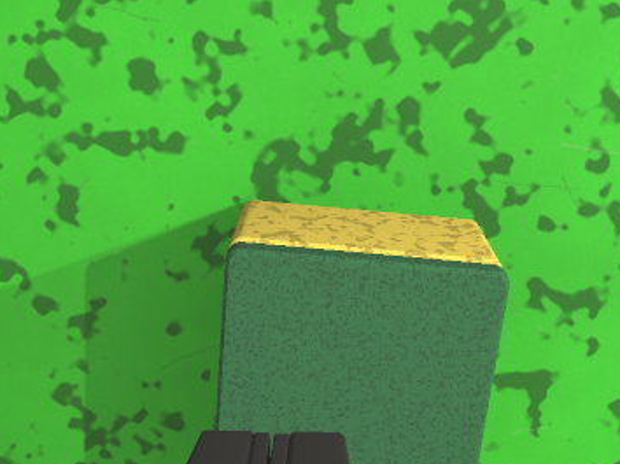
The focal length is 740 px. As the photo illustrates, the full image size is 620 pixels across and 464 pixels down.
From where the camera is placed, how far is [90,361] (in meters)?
0.22

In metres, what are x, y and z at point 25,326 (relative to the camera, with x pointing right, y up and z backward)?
(-0.081, -0.027, -0.214)

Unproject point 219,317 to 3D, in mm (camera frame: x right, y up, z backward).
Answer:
(-25, -24, -212)

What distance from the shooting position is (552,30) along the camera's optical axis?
0.598 feet

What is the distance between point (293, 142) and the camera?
19.4cm

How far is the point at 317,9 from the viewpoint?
0.18 metres

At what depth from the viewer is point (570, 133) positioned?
191mm

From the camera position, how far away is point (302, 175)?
0.646 ft

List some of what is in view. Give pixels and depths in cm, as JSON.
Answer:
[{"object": "sponge", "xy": [370, 365], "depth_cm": 17.3}]

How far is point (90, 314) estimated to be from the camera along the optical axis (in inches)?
8.36

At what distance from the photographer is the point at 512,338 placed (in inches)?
8.35
